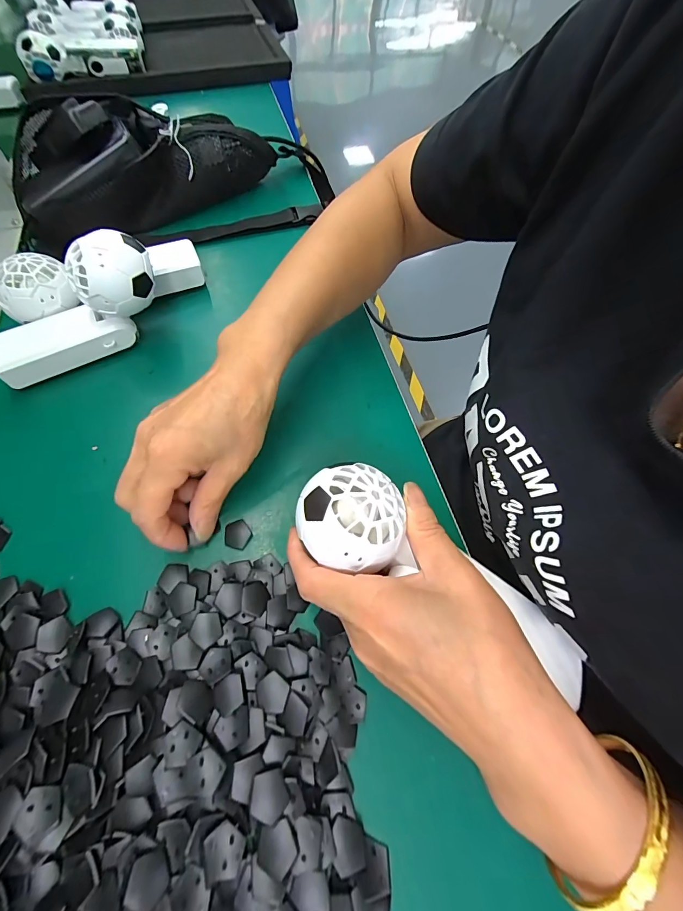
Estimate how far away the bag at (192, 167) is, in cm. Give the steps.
Opposite edges: (13, 191), (317, 158)
Real size ≈ 33.4 cm
Apparent size = sqrt((317 - 13)^2 + (191 - 158)^2) = 306 px
Focal length ≈ 370 px
Distance from the camera = focal length * real size / apparent size = 370 * 33.4 / 306 = 40.4 cm
